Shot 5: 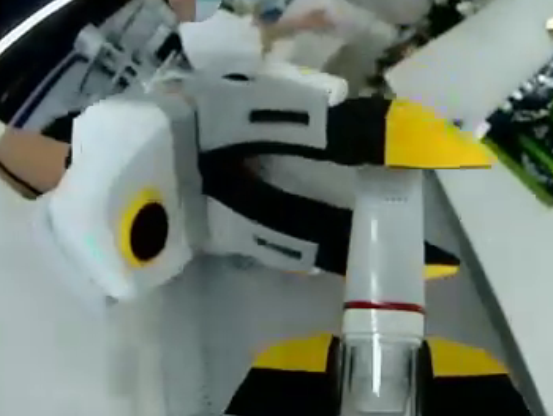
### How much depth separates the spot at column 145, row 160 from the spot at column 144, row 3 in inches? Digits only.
142.3

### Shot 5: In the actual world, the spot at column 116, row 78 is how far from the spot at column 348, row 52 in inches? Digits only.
148.7

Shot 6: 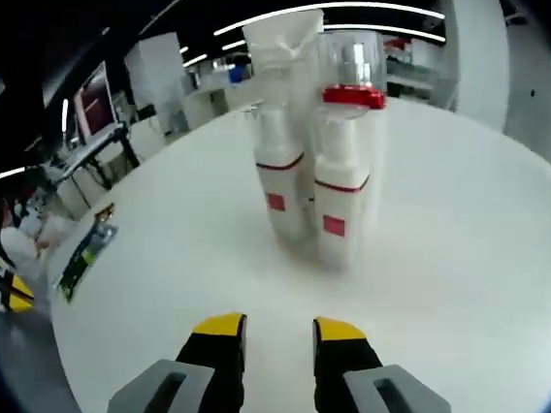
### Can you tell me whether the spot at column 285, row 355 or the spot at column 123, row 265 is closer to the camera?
spot at column 285, row 355

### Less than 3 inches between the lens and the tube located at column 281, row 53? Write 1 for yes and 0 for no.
0

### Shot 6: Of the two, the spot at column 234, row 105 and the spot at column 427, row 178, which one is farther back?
spot at column 234, row 105

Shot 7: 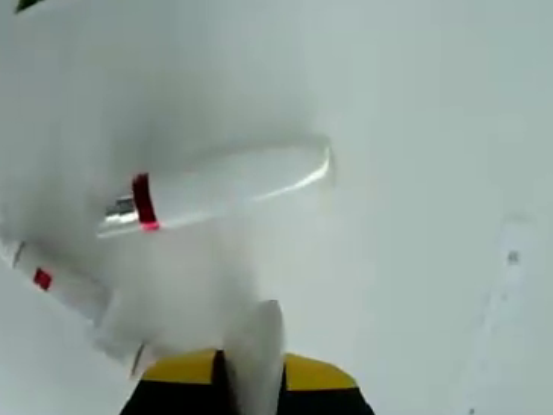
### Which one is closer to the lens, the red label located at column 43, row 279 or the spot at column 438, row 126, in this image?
red label located at column 43, row 279

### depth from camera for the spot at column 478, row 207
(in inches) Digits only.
10.3

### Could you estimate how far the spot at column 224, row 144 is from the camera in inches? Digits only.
9.0

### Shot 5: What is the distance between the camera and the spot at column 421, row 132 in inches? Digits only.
4.5

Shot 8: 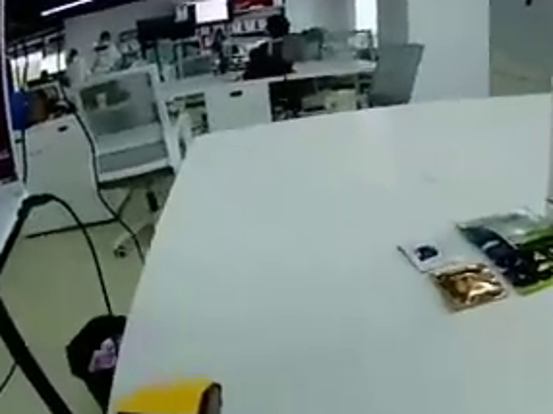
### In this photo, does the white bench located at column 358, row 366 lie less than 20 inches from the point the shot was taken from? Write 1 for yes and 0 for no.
1

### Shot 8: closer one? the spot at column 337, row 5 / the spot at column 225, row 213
spot at column 225, row 213

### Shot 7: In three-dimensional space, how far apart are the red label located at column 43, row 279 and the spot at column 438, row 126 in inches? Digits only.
13.6

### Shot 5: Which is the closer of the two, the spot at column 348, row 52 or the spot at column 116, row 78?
spot at column 348, row 52

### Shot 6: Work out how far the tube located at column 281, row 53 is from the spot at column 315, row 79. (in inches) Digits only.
1.1

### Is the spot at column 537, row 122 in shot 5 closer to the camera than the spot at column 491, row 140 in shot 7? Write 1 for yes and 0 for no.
1

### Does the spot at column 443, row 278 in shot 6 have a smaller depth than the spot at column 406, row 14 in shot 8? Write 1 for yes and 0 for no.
1

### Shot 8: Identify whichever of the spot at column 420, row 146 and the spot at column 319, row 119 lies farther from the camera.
spot at column 319, row 119

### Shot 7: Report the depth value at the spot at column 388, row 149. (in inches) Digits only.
9.6

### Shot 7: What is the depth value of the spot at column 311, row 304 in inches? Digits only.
9.7

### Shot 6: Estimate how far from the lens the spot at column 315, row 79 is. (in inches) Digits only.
4.4

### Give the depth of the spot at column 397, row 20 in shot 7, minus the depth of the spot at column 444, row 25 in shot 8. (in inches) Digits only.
-102.2

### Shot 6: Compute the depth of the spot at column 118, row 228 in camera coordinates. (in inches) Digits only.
10.4

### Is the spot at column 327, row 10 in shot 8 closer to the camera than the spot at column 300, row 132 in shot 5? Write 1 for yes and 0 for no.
0

